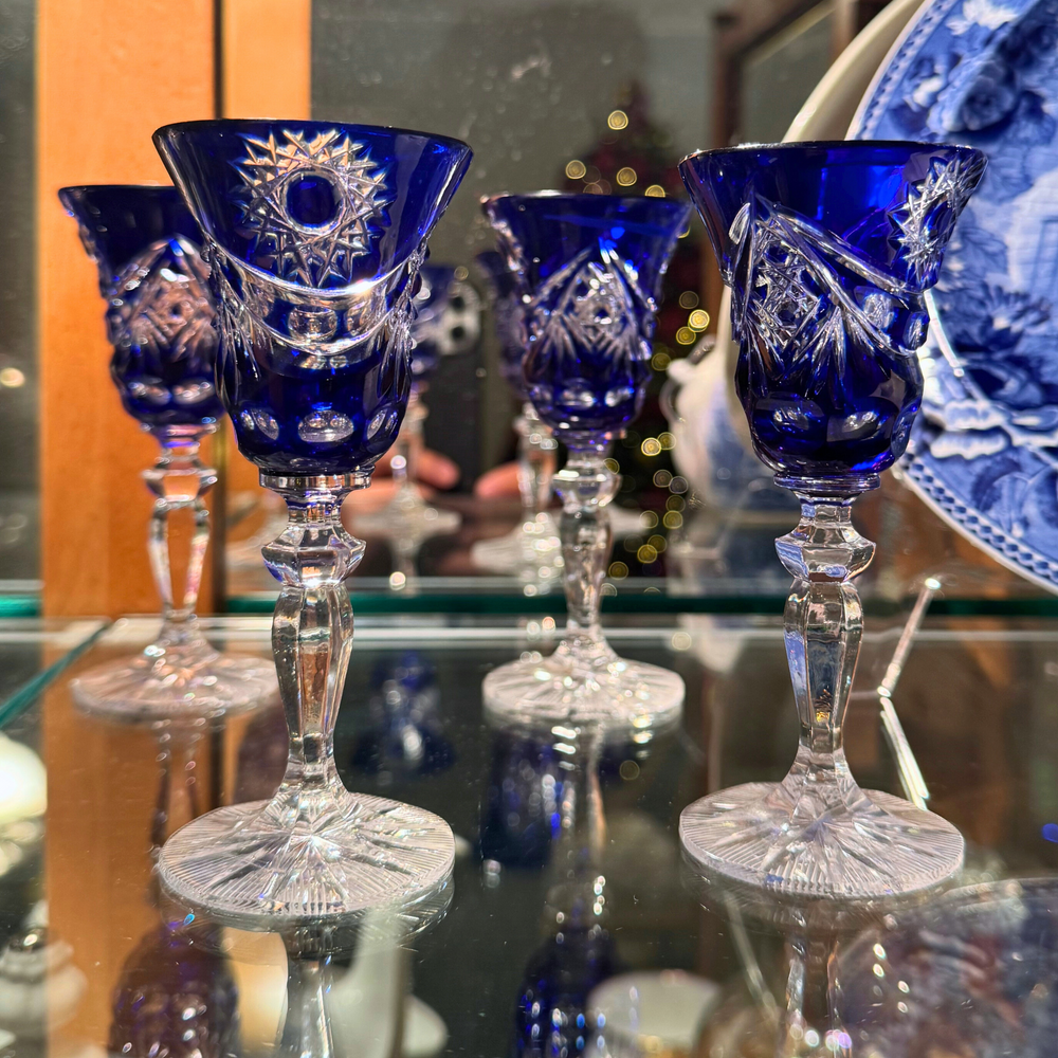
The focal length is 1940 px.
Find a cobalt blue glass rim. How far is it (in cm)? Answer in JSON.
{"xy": [301, 124], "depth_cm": 35.6}
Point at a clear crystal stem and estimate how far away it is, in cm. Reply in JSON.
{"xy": [312, 636], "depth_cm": 39.1}
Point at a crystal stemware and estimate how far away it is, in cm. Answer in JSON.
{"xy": [313, 451], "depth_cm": 37.5}
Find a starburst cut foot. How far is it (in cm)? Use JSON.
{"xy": [307, 860], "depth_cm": 38.6}
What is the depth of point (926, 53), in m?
0.483
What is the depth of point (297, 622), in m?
0.390
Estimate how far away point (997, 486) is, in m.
0.487
